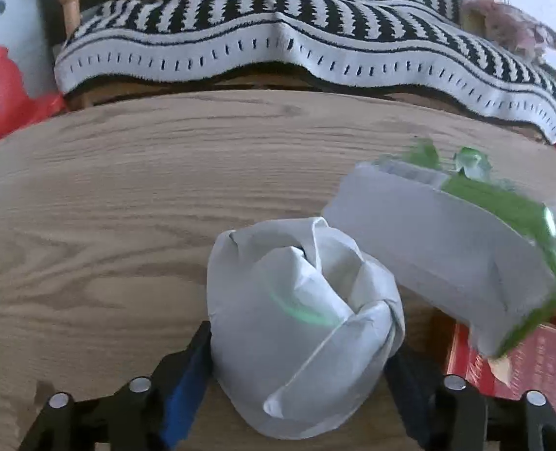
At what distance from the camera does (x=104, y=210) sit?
194 mm

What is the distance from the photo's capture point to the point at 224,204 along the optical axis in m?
0.214

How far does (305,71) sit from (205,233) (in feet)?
2.009

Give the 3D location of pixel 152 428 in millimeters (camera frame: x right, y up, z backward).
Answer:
(-34, -52, -60)

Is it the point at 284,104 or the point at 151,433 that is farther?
the point at 284,104

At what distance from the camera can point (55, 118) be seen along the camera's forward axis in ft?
0.874

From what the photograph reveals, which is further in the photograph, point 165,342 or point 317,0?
point 317,0

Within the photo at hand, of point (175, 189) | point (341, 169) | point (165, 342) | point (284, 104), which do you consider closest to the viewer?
point (165, 342)

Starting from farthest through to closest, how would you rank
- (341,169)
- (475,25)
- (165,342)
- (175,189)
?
(475,25) > (341,169) > (175,189) > (165,342)

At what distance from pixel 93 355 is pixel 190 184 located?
0.461 ft

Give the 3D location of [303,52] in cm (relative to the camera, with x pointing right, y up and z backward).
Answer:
(5.4, 41.4, -62.9)

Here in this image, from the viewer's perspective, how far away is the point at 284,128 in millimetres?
295

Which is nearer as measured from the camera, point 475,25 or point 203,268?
point 203,268

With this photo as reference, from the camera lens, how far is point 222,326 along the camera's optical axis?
10.2 centimetres

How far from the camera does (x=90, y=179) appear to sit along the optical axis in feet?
0.693

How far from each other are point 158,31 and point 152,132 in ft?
1.708

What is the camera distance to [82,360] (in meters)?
0.126

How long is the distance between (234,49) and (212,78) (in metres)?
0.092

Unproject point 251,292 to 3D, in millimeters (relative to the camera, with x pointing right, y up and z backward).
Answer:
(-9, -22, -97)

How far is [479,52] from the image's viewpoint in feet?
2.155

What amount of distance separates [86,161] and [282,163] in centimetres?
17.8

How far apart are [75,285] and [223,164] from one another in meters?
0.149

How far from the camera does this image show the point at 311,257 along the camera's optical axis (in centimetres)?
9.6
